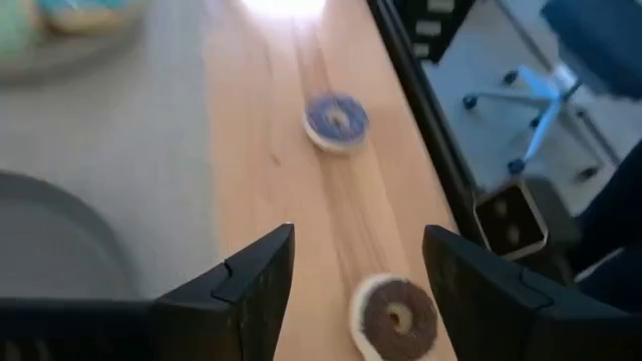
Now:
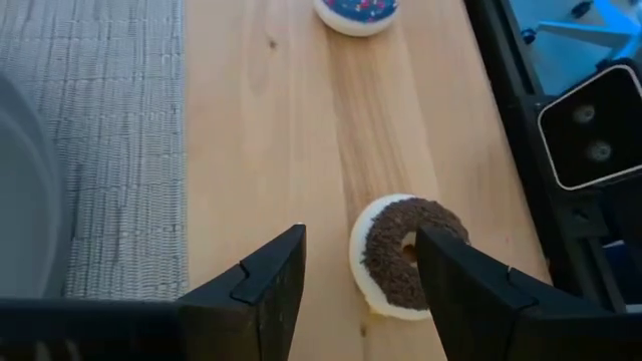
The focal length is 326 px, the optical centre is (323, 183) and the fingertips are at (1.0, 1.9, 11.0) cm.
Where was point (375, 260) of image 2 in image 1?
[371, 329]
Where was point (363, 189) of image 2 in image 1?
[354, 270]
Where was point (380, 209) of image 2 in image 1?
[369, 286]
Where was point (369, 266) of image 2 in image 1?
[366, 334]
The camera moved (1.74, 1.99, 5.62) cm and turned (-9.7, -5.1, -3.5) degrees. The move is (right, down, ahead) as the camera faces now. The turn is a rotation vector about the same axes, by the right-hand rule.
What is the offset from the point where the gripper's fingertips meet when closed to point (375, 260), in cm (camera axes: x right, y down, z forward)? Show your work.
In image 1: (371, 329)
Lens distortion: small
With the camera's turn undone = (371, 329) rotated by (9.7, 5.1, 3.5) degrees = (390, 272)
Parallax in x = 390 − 375 = 15 px
Pixels from centre = 390 − 323 = 67 px
Depth = (focal length × move right − pixels from centre × move ahead) ÷ parallax = (326 × 1.74 − 67 × 5.62) ÷ 15 = (567.24 − 376.54) ÷ 15 = 190.7 ÷ 15 = 12.7 cm
Right of the camera = (x − centre x) × depth ÷ focal length = (375 − 323) × 12.7 ÷ 326 = 2.0 cm
Down from the camera = (y − centre y) × depth ÷ focal length = (260 − 183) × 12.7 ÷ 326 = 3.0 cm
From the fingertips = (right, down, depth) − fingertips = (2.0, 3.0, 12.7) − (1.0, 1.9, 11.0) = (1.0, 1.1, 1.7) cm
Between the fingers? maybe
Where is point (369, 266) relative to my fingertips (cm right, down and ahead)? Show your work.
In image 1: (366, 334)
Lens distortion: small
With the camera's turn undone = (366, 334) rotated by (9.7, 5.1, 3.5) degrees = (385, 276)
Parallax in x = 385 − 369 = 16 px
Pixels from centre = 385 − 323 = 62 px
Depth = (focal length × move right − pixels from centre × move ahead) ÷ parallax = (326 × 1.74 − 62 × 5.62) ÷ 16 = (567.24 − 348.44) ÷ 16 = 218.8 ÷ 16 = 13.7 cm
Right of the camera = (x − centre x) × depth ÷ focal length = (369 − 323) × 13.7 ÷ 326 = 1.9 cm
Down from the camera = (y − centre y) × depth ÷ focal length = (266 − 183) × 13.7 ÷ 326 = 3.5 cm
From the fingertips = (right, down, depth) − fingertips = (1.9, 3.5, 13.7) − (1.0, 1.9, 11.0) = (0.9, 1.6, 2.7) cm
Between the fingers? no
